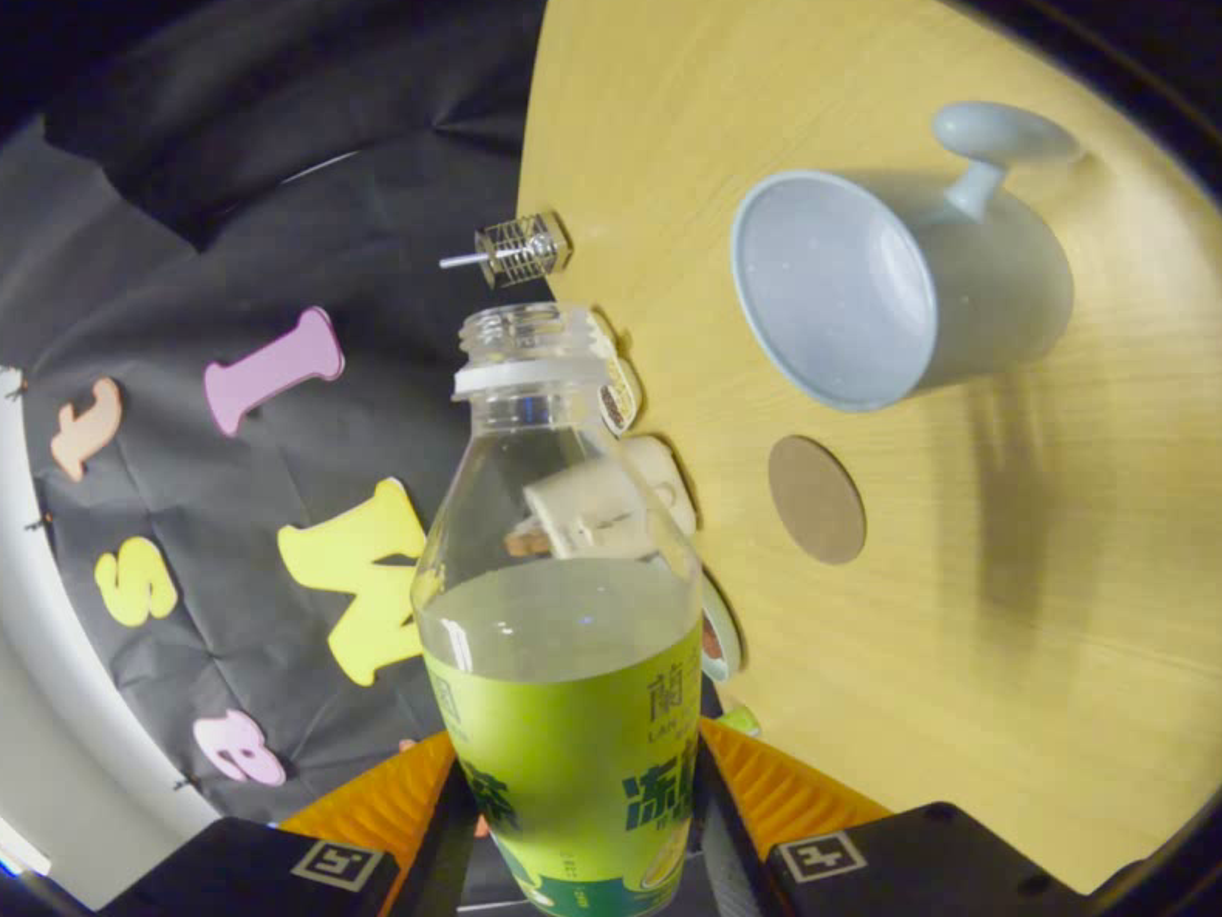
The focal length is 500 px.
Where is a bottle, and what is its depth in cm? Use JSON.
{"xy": [554, 588], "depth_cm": 7.9}
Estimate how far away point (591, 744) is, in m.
0.078
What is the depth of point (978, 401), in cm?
15.1
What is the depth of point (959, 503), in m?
0.186
